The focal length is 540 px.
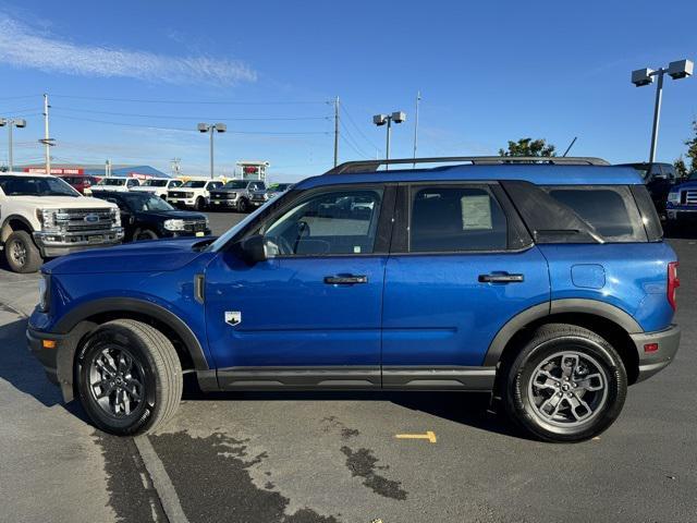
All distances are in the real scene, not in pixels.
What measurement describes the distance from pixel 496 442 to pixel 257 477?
158 cm

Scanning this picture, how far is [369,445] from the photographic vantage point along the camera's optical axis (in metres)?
3.62

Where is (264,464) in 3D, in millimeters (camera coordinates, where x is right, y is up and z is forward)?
(-522, -1257, 3373)

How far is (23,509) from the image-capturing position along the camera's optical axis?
289 centimetres

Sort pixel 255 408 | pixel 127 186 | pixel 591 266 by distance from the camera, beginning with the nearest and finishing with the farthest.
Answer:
pixel 591 266, pixel 255 408, pixel 127 186

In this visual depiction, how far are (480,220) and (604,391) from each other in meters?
1.38

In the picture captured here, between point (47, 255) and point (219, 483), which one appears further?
point (47, 255)

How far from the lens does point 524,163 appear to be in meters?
3.85

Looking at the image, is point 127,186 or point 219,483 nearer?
point 219,483

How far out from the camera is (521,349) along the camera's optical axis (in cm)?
356

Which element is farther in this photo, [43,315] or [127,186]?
[127,186]

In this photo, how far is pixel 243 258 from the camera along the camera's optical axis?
351cm

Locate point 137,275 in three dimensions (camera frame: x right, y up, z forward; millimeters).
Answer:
(-1402, -91, 3625)

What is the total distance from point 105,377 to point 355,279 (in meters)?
1.90

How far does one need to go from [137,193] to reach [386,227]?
12.0 m

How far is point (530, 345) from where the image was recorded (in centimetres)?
351

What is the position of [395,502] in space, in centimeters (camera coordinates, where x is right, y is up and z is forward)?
(26, -131, 295)

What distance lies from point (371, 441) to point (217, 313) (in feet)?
4.41

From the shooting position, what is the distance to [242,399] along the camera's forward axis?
440 centimetres

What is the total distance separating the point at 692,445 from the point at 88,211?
10461 mm

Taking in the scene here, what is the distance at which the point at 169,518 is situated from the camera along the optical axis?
281cm

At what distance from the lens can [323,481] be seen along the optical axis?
10.4ft

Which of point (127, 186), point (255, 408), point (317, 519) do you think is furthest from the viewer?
point (127, 186)
